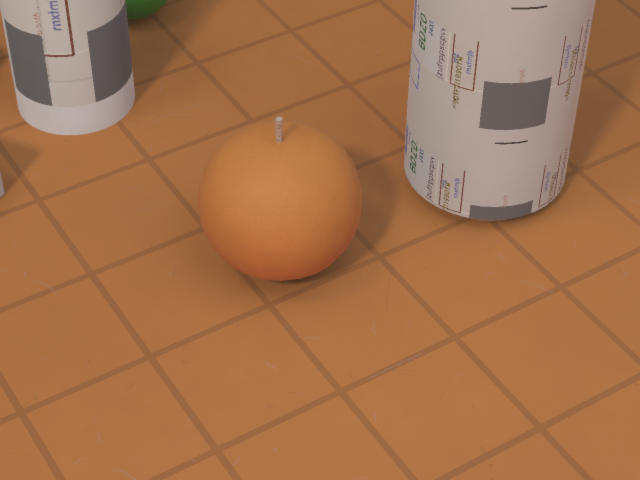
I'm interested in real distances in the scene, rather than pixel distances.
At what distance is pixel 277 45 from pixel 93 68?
10.1 centimetres

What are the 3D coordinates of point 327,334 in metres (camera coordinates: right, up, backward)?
(0.003, -0.034, -0.496)

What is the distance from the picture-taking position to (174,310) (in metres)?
0.504

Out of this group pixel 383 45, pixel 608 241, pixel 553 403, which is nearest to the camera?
pixel 553 403

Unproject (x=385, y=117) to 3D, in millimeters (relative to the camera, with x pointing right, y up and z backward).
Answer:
(28, 53, -589)

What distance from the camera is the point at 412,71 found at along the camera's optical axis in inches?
20.39

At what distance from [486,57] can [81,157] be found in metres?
0.181

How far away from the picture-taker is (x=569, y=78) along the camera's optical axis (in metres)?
0.499

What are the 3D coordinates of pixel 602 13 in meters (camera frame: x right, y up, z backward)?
(0.133, 0.107, -0.648)

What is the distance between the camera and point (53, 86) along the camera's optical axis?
561 mm

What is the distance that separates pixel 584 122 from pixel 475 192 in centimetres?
8.9

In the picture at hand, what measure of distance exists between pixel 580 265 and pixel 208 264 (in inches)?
5.58

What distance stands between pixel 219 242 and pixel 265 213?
0.025 m

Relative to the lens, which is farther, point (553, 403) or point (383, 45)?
point (383, 45)

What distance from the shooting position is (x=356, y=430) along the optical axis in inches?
18.27

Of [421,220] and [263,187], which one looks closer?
[263,187]

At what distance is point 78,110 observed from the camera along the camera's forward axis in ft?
1.869

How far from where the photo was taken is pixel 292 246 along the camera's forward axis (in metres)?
0.483

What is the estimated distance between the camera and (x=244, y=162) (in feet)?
1.587

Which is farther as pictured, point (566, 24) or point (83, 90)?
point (83, 90)

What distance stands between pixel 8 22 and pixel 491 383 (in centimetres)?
24.1

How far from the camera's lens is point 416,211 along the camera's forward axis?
0.545 m

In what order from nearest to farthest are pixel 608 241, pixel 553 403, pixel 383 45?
1. pixel 553 403
2. pixel 608 241
3. pixel 383 45
